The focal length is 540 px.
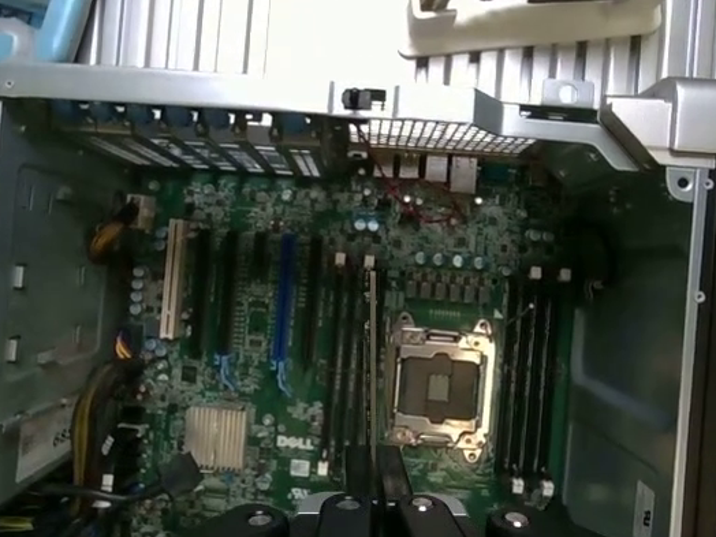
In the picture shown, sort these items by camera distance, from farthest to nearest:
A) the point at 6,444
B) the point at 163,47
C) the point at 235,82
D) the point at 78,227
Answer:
1. the point at 163,47
2. the point at 78,227
3. the point at 6,444
4. the point at 235,82

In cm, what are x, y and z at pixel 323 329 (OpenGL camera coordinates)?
(-2.6, -4.5, -39.5)

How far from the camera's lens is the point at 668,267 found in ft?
0.89

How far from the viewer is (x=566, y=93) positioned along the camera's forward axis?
0.849 feet

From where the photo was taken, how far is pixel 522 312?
15.43 inches

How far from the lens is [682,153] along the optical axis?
24.5cm

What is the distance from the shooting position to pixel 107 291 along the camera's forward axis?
0.37 m

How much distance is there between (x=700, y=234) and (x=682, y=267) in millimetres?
18

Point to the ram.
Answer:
(373,377)

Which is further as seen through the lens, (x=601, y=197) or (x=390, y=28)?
(x=390, y=28)

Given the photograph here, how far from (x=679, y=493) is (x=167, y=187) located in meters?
0.36

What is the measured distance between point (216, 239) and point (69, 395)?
0.469ft

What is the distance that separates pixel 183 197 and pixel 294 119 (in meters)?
0.16

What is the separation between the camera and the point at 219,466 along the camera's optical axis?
0.39 meters

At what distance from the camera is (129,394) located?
38.4 centimetres

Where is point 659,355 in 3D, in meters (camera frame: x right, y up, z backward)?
(0.152, -0.044, -0.278)

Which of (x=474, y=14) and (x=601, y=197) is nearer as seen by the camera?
(x=601, y=197)

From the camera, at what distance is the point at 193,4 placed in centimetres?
41.2
